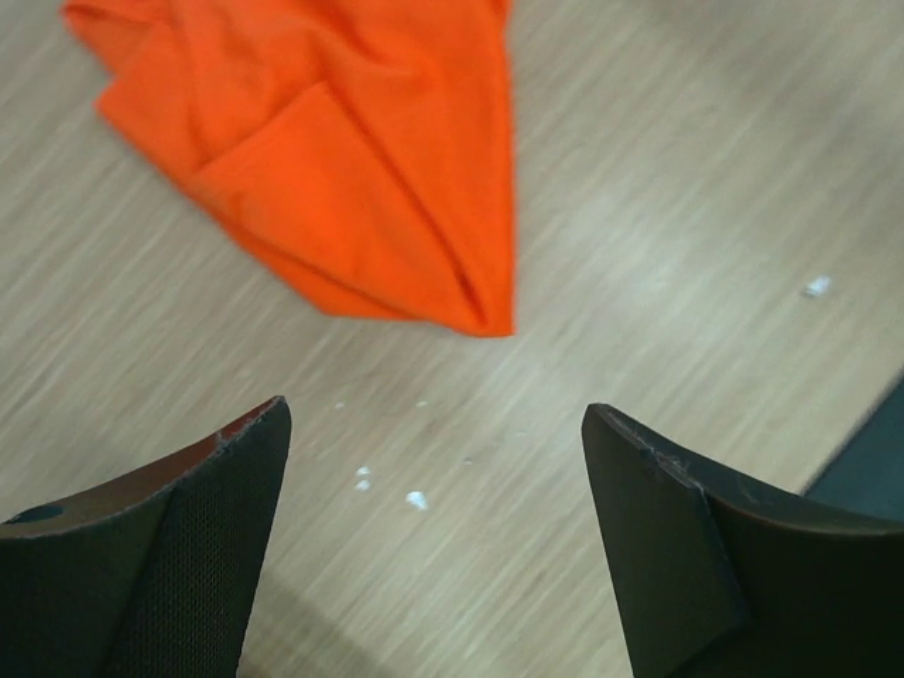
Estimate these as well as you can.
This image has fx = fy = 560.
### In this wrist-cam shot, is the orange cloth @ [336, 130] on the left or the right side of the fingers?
left

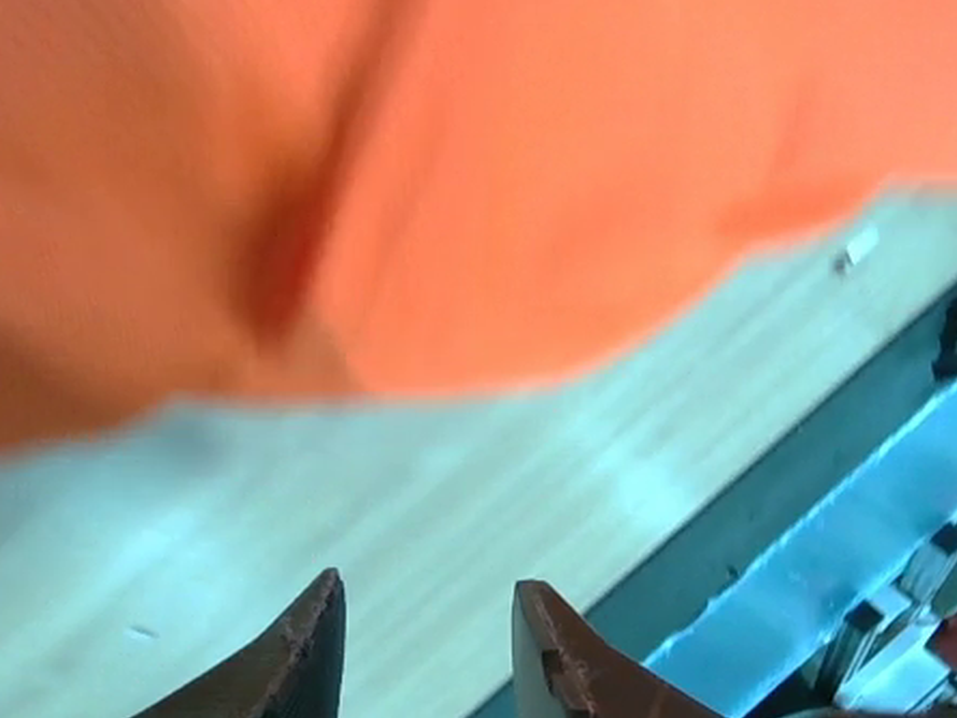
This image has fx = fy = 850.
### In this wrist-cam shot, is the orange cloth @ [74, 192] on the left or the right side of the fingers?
left

